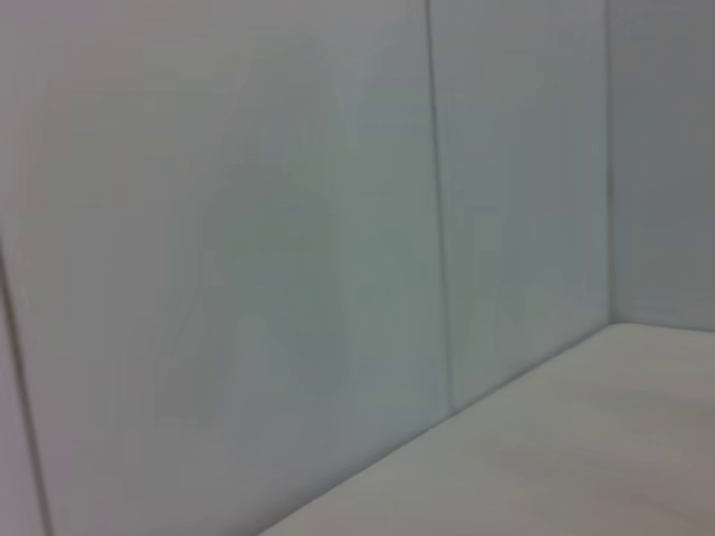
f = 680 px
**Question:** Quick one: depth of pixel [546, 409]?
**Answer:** About 712 mm.

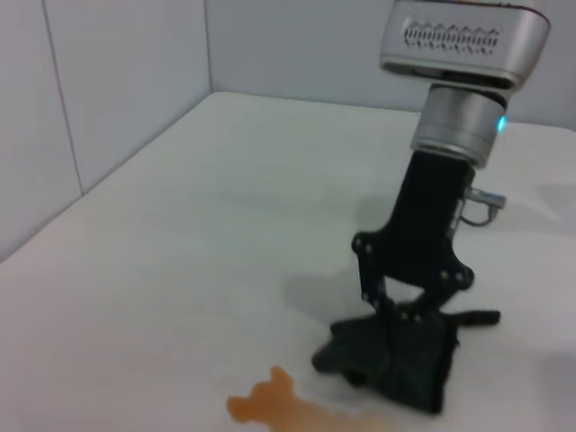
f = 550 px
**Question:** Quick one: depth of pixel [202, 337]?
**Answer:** About 462 mm.

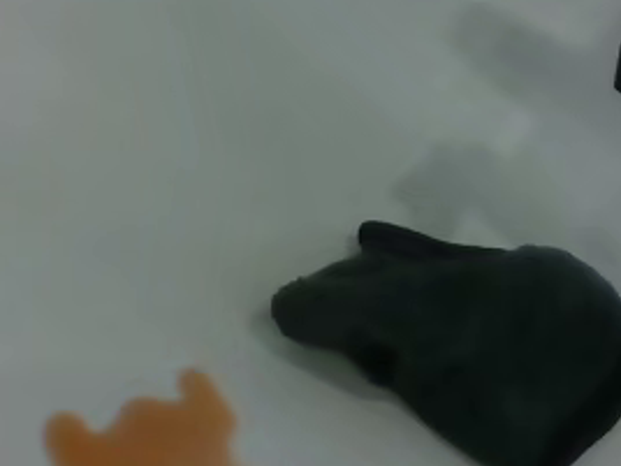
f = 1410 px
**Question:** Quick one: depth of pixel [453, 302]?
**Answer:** About 419 mm.

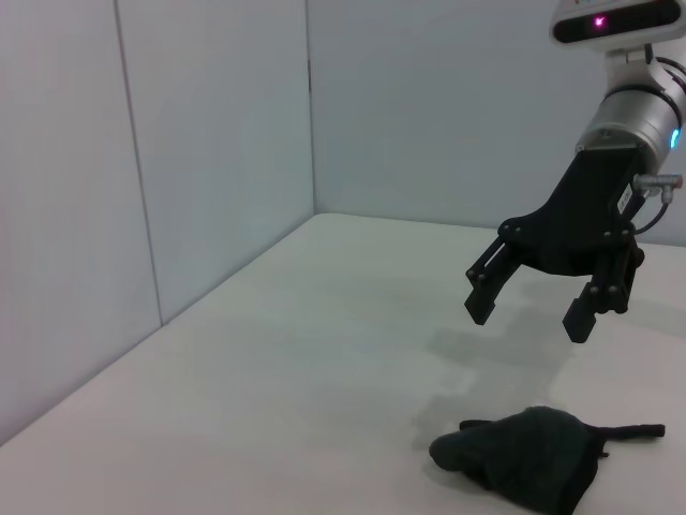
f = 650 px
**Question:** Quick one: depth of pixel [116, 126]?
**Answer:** About 564 mm.

